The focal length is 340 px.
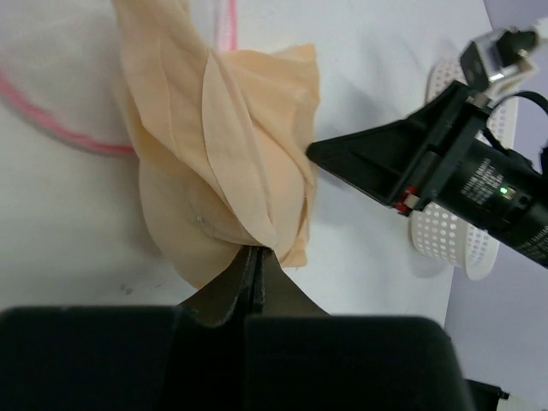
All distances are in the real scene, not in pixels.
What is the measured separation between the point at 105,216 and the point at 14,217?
42 millimetres

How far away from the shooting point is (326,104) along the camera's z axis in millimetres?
324

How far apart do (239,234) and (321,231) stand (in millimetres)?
199

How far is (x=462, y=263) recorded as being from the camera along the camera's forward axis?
0.45 metres

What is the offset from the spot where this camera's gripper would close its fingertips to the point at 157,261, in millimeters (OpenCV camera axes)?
(-68, 17, 66)

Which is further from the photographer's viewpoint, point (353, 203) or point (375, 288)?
point (375, 288)

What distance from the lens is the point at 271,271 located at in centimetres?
10.5

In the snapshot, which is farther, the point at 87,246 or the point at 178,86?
the point at 87,246

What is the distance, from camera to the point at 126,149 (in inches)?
7.57

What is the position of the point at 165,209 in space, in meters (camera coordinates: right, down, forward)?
(-0.054, 0.001, 0.170)

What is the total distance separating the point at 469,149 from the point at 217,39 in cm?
19.2

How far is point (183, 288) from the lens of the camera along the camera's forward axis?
0.23m

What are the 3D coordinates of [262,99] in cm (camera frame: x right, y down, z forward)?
(-0.7, -7.7, 23.8)

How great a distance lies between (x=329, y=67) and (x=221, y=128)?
0.21 meters

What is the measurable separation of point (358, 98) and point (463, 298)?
595 mm

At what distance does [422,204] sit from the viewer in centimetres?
23.9

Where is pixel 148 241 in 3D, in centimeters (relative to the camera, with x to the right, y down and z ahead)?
(-7.8, 2.1, 20.9)

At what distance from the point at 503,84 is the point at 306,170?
0.16 meters

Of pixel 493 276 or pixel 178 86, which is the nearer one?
pixel 178 86

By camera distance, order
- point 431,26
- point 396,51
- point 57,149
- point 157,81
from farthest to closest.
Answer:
point 431,26
point 396,51
point 57,149
point 157,81

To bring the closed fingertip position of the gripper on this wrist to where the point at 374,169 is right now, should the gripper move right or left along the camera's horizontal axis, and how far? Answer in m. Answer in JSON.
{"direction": "right", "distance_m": 0.085}

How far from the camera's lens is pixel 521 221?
228mm

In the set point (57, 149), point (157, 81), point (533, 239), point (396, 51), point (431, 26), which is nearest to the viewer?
point (157, 81)

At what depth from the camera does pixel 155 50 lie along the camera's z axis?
141 mm

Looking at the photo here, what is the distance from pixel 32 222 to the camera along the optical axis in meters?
0.16

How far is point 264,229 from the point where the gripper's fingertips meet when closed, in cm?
1.0

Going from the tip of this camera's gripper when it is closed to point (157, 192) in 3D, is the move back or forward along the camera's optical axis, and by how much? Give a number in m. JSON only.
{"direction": "forward", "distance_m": 0.020}
